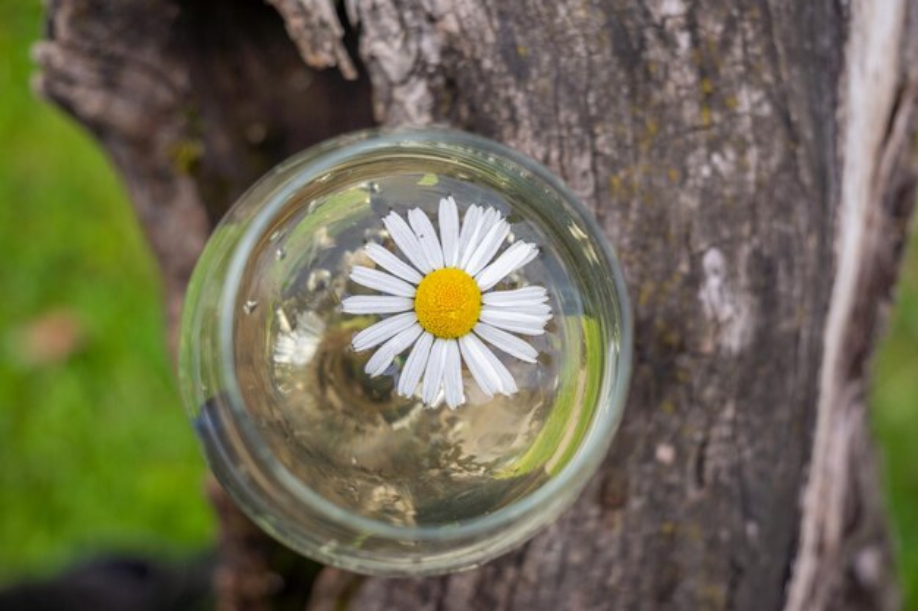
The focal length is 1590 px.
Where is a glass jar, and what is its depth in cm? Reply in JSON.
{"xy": [355, 419], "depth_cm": 29.4}
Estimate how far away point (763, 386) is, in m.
0.309
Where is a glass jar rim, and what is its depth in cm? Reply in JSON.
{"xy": [604, 394], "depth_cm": 28.2}
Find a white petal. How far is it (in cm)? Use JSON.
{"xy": [377, 304], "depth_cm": 28.3}
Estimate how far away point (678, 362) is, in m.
0.305
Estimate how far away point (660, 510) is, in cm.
31.1
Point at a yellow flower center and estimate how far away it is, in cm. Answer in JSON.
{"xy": [448, 302], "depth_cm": 27.9}
